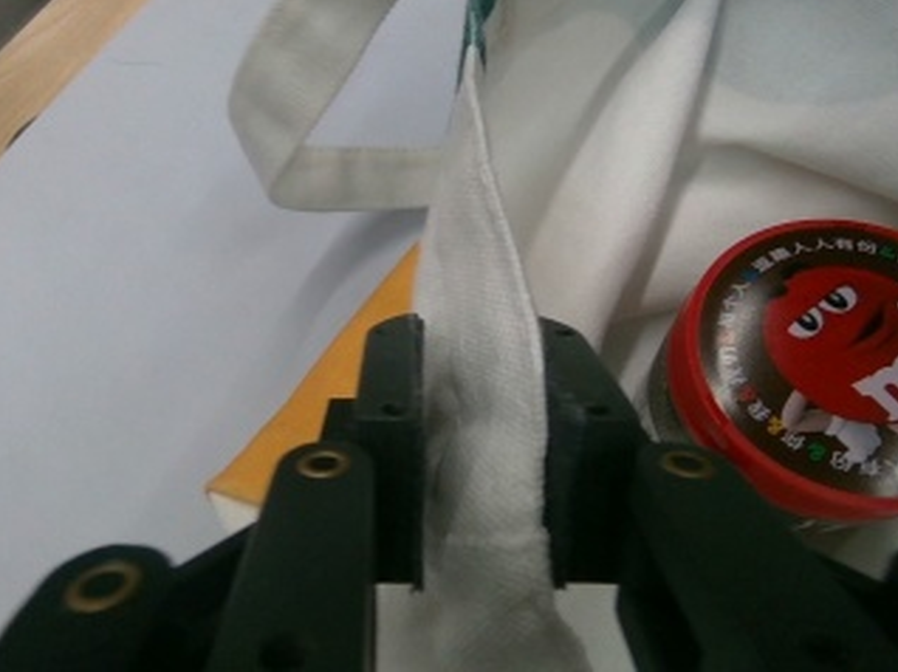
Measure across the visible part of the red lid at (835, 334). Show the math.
Real size ≈ 6.4 cm
Edge pixels: (835, 221), (835, 518)
Apparent size = 518 - 221 = 297 px
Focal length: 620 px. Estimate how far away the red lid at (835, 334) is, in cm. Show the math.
Distance from the camera = focal length × real size / apparent size = 620 × 6.4 / 297 = 13.4 cm
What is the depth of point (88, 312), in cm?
24.9
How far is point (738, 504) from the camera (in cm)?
6.4
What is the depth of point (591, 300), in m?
0.157
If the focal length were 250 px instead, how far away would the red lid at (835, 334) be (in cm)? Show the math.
Distance from the camera = focal length × real size / apparent size = 250 × 6.4 / 297 = 5.4 cm
